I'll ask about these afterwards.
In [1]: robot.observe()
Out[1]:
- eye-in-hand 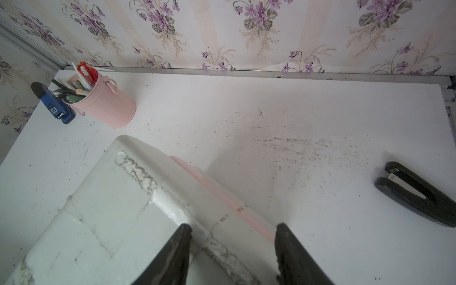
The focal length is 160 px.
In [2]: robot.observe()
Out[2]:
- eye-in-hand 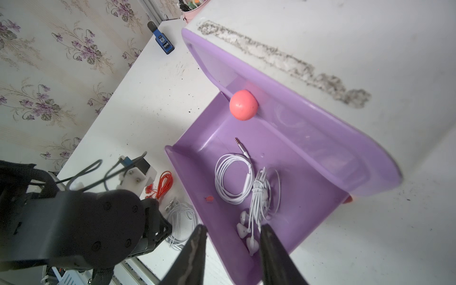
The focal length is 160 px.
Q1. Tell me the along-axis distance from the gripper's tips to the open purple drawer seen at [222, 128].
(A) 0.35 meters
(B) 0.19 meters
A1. B

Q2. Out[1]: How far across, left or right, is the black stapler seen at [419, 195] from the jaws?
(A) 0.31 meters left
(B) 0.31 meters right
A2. B

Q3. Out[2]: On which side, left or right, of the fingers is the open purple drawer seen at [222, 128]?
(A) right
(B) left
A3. B

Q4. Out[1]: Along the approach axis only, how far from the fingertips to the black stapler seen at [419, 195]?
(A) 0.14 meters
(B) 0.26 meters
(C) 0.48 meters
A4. A

